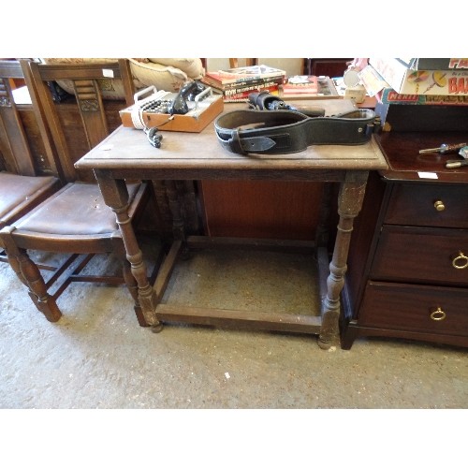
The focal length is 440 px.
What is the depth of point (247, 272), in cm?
175.9
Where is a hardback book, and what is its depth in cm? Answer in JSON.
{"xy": [243, 74], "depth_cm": 147.8}
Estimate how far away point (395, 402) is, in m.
1.30
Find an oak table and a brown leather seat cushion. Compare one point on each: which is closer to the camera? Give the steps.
Oak table: pixel (232, 167), depth ~ 108.6 cm
Brown leather seat cushion: pixel (74, 212), depth ~ 146.1 cm
Compare the depths: 108.6 < 146.1
Answer: oak table
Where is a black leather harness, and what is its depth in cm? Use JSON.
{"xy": [291, 129], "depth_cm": 105.1}
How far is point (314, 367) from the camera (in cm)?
140.6
